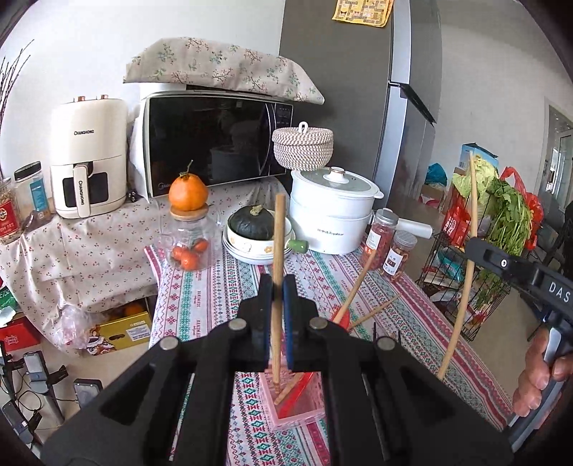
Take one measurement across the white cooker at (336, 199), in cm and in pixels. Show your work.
Actual span ≈ 21.9 cm
Edge pixels: (333, 253), (338, 167)
Span in pixels = √((338 - 333)² + (253 - 167)²) = 86 px
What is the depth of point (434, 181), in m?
2.153
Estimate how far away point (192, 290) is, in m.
0.400
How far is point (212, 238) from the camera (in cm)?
46.8
